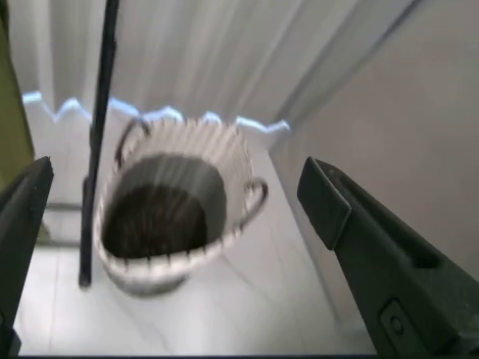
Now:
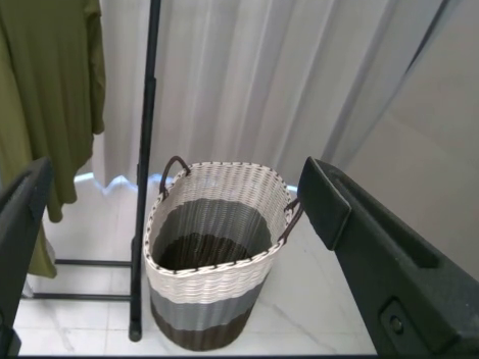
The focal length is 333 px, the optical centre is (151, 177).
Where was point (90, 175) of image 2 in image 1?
[37, 95]
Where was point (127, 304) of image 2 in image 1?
[77, 252]
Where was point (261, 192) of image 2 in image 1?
[224, 153]
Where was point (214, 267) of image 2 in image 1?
[168, 258]
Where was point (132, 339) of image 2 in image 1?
[81, 288]
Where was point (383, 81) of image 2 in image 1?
[373, 23]
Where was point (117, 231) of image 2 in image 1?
[68, 168]
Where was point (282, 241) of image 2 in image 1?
[239, 232]
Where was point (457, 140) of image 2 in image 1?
[427, 118]
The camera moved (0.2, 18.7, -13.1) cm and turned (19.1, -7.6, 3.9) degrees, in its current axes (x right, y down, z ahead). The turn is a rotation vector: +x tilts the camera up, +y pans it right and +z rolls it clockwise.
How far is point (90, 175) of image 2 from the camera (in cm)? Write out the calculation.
In image 1: (37, 95)
Lens distortion: small
Corrected for the turn = (37, 95) rotated by (-19.1, 7.6, -3.9) degrees = (85, 215)
Parallax in y = 215 - 175 = 40 px
Pixels from centre = 215 - 177 = 38 px
Depth = (focal length * move down - pixels from centre * move ahead) / parallax = (333 * 18.7 - 38 * (-13.1)) / 40 = (6227.1 - (-497.8)) / 40 = 6724.9 / 40 = 168.1 cm
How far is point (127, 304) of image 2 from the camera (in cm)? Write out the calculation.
In image 1: (77, 252)
Lens distortion: small
Corrected for the turn = (77, 252) rotated by (-19.1, 7.6, -3.9) degrees = (125, 385)
Parallax in y = 385 - 304 = 81 px
Pixels from centre = 385 - 177 = 208 px
Depth = (focal length * move down - pixels from centre * move ahead) / parallax = (333 * 18.7 - 208 * (-13.1)) / 81 = (6227.1 - (-2724.8)) / 81 = 8951.9 / 81 = 110.5 cm
